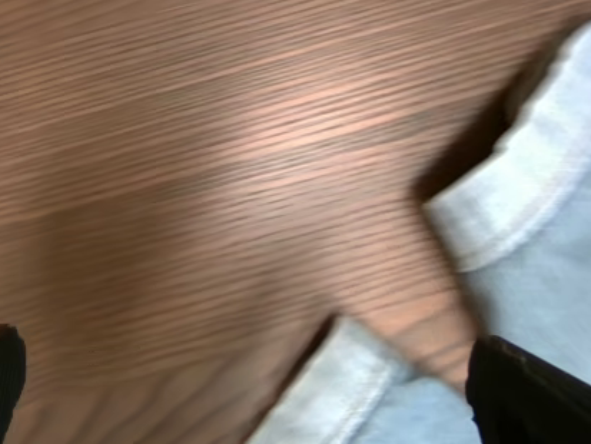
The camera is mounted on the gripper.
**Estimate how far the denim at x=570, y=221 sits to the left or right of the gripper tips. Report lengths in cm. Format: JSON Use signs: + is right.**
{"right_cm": 16.5}

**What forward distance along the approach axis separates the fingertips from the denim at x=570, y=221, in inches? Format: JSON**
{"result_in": 5.3}

